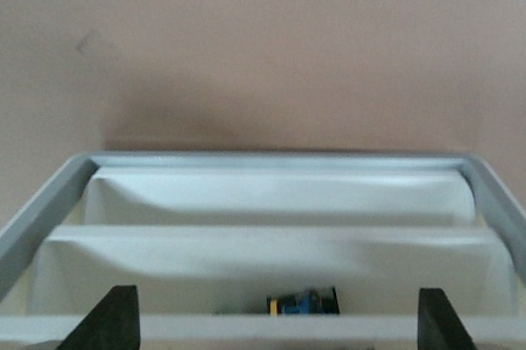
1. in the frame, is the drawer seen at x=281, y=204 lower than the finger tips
no
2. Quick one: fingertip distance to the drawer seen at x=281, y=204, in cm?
16.1
